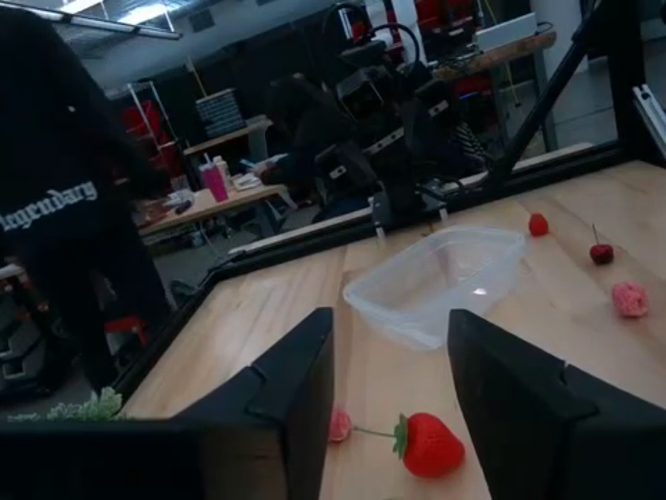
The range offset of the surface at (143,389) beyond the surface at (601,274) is 10.8 cm.
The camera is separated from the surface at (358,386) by 40.2 cm.
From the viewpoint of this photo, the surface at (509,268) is 44.0 cm away.
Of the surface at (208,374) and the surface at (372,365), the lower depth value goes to the surface at (372,365).
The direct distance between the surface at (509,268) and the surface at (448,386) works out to 14.7 cm.
